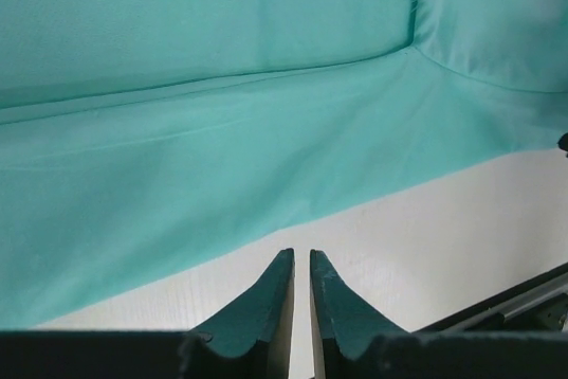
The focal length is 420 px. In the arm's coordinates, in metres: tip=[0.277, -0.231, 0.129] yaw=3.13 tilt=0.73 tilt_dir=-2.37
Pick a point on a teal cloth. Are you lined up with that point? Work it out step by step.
Teal cloth: pixel (167, 108)
Spot straight below the gripper: (200, 176)
Gap right in the picture ≈ -0.014 m
Gap up in the picture ≈ 0.039 m
Picture right, in the arm's axes = (cos(yaw), sin(yaw)) = (cos(3.13), sin(3.13)) = (-1.000, 0.012)
Picture up, in the arm's axes = (-sin(yaw), cos(yaw)) = (-0.012, -1.000)
Move = gap right × picture right + gap up × picture up = -0.014 × (-1.000, 0.012) + 0.039 × (-0.012, -1.000) = (0.014, -0.039) m
Target = tip + move = (0.277, -0.231) + (0.014, -0.039) = (0.291, -0.270) m
Length of the move = √(0.014² + (-0.039)²) = 0.041 m
Lined up (within 0.02 m)? 0.041 ≥ 0.02, so no
